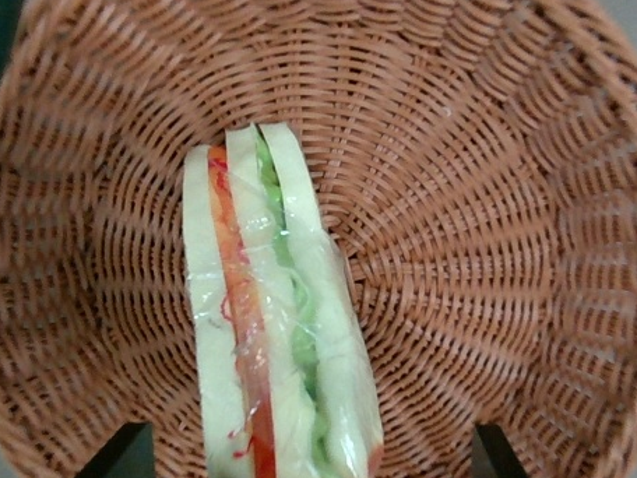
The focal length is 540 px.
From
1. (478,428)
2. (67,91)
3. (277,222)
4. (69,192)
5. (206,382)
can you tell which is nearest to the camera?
(478,428)

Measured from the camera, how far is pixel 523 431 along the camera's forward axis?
9.32 inches

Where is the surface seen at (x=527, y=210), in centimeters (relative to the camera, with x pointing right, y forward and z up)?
(9.2, 23.2, 1.3)

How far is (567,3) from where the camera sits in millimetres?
183

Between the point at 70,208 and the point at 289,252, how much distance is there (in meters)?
0.120

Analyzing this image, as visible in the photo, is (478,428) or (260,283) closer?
(478,428)

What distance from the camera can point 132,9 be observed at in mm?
210

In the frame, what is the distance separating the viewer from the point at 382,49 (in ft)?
0.751

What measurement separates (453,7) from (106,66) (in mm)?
138

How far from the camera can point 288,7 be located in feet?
0.738

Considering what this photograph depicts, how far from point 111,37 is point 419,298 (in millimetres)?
163

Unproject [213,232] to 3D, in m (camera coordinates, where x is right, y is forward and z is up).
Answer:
(-0.037, 0.194, 0.002)

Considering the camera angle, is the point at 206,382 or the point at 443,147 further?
the point at 443,147

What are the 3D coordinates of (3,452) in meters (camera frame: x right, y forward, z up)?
(-0.132, 0.233, -0.090)

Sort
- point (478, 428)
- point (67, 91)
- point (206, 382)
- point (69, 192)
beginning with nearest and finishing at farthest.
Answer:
point (478, 428) < point (206, 382) < point (67, 91) < point (69, 192)

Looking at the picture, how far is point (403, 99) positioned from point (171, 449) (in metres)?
0.195

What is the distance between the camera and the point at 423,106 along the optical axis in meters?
0.230

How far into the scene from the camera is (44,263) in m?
0.245

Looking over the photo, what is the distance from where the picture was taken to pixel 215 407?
0.530 ft

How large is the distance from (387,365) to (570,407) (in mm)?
82

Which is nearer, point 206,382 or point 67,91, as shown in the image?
point 206,382

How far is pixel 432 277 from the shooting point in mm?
237

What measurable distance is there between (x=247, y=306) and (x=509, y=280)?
122 mm
